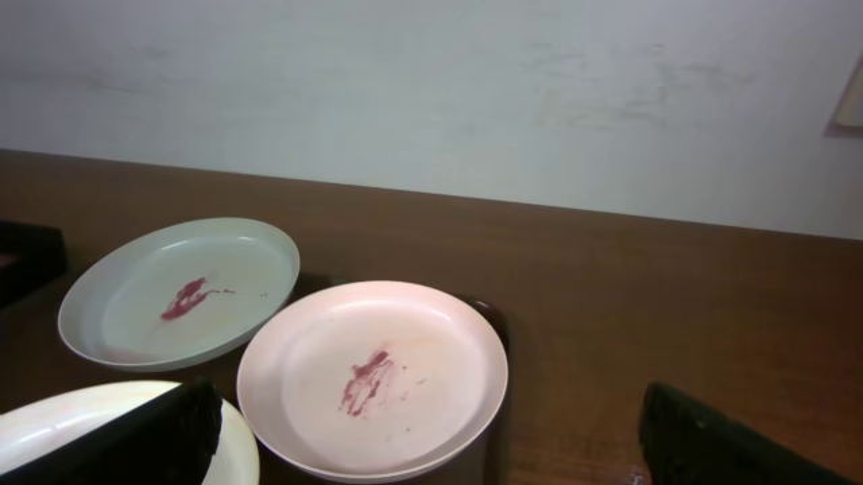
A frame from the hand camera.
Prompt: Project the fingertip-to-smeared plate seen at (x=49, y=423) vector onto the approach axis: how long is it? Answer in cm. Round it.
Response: 12 cm.

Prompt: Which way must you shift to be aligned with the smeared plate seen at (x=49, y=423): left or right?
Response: Going by the photo, left.

